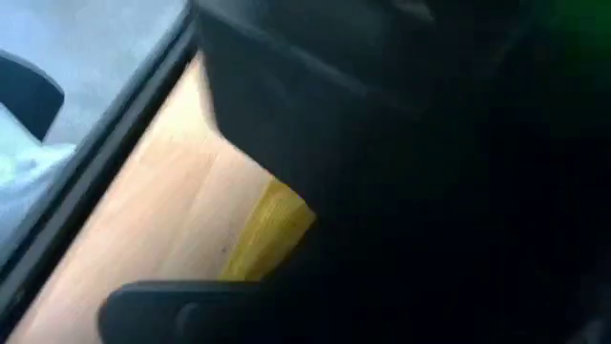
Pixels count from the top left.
depth margin point (63, 18) over point (242, 264) - 88.9 centimetres
